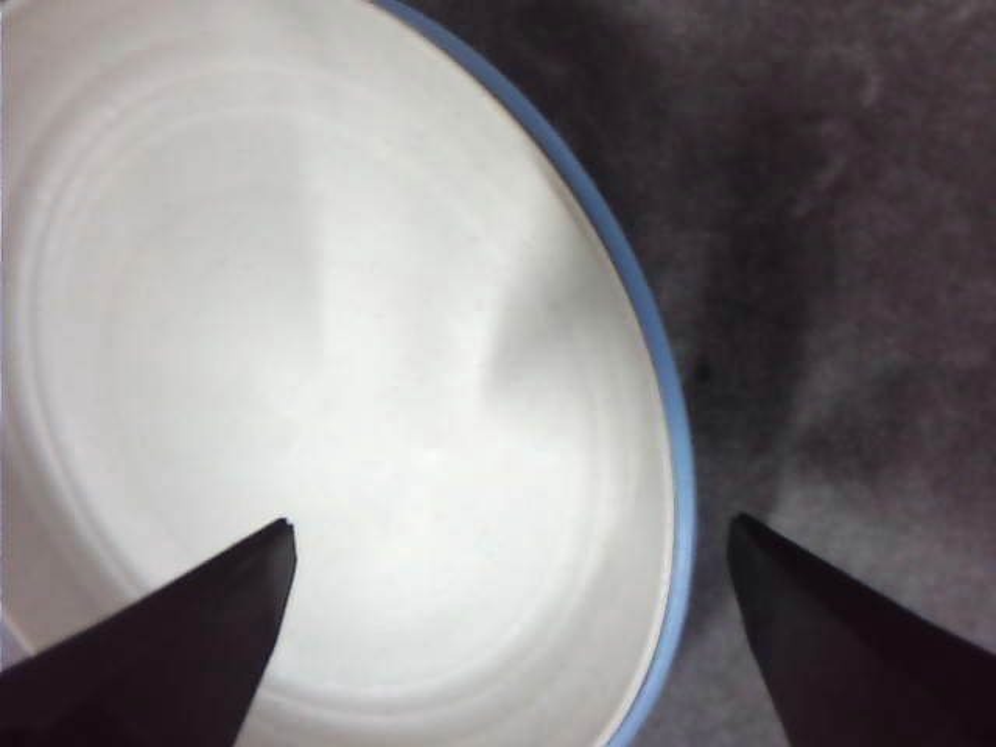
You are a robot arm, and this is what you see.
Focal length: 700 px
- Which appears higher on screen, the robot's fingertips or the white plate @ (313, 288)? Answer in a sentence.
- In the picture, the white plate @ (313, 288) appears higher than the robot's fingertips.
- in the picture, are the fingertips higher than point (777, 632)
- Yes.
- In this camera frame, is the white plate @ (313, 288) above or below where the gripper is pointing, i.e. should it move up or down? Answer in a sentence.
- In my own camera frame, to point at the white plate I have to go up.
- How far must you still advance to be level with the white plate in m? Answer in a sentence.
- Depth-wise, along the approach, the white plate lies in front of the fingers by 0.058 m.
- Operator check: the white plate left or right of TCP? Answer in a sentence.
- Relative to the gripper, the white plate is on the left.
